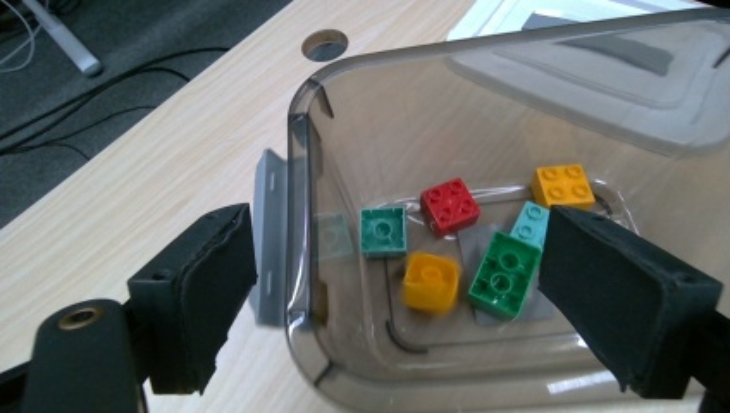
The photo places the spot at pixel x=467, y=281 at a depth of twenty-six centimetres.
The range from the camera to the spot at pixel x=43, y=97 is one hundred thirty-two centimetres.
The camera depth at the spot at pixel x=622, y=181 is twenty-eight centimetres.
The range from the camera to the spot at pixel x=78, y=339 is six centimetres.
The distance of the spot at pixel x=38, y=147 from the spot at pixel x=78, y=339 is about one hundred fifty-seven centimetres.
